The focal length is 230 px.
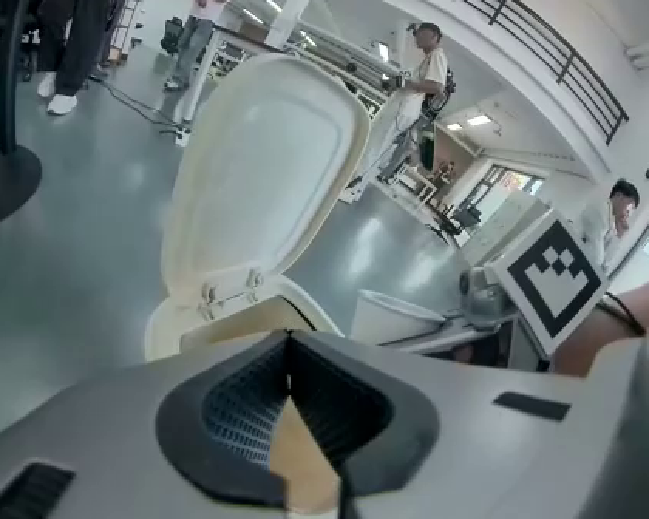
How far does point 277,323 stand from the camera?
0.328 m

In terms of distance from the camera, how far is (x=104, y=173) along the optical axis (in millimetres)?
629

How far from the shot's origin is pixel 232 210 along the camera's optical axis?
172 millimetres

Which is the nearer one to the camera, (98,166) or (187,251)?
(187,251)

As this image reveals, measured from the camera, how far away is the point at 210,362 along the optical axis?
0.078 m

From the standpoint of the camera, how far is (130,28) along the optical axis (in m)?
1.159

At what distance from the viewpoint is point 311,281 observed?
1.048 m

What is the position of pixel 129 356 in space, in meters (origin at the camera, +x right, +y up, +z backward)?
(-0.444, -0.251, -0.425)

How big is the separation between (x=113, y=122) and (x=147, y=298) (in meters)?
1.145

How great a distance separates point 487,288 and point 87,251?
2.783ft

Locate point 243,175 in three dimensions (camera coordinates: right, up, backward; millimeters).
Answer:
(-58, 61, -155)

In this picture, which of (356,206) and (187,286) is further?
(356,206)

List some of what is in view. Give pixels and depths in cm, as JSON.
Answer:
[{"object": "white trash bin", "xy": [173, 323], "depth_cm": 18.2}]

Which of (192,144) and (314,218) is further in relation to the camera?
(314,218)

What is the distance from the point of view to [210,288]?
8.38 inches

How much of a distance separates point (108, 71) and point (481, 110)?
574.2cm

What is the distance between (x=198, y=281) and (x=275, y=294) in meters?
0.115

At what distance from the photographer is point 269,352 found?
0.312 feet
